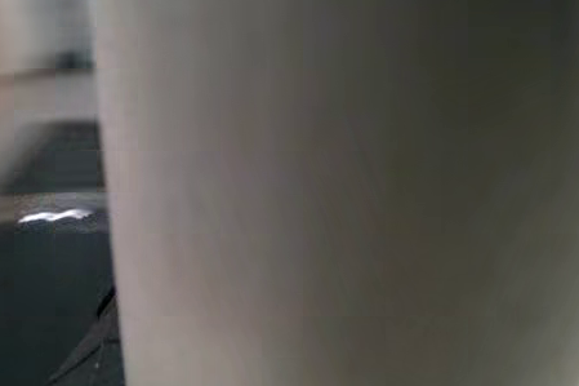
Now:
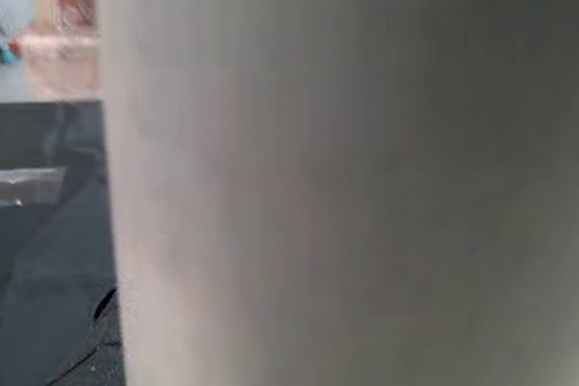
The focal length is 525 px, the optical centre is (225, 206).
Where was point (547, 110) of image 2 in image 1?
out of view
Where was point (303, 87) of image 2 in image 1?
out of view
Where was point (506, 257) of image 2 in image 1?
out of view
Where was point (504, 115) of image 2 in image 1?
out of view
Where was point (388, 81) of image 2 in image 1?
out of view
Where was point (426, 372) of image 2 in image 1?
out of view
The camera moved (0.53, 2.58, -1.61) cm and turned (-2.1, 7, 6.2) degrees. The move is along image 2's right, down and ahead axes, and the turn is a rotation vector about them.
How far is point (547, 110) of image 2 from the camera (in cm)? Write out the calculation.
In image 1: out of view, so can't triangulate
Depth by eye ≈ 4.1 cm
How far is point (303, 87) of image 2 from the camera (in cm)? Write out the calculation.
In image 1: out of view, so can't triangulate
Depth by eye ≈ 4.2 cm
